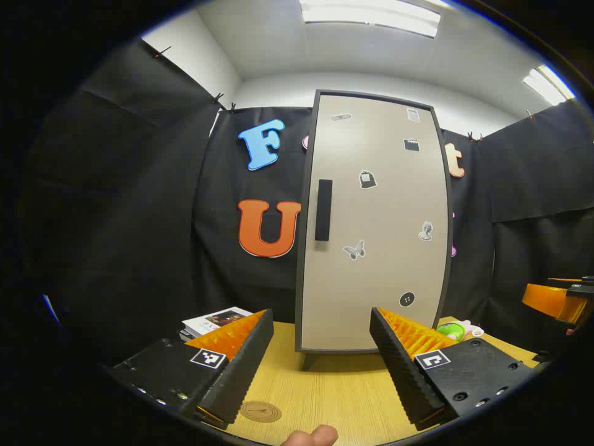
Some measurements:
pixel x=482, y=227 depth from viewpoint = 0.768 meters
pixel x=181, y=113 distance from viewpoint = 0.808 meters
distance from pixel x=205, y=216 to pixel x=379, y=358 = 1.009 meters
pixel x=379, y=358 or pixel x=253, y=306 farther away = Pixel x=253, y=306
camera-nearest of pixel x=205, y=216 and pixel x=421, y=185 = Pixel x=421, y=185
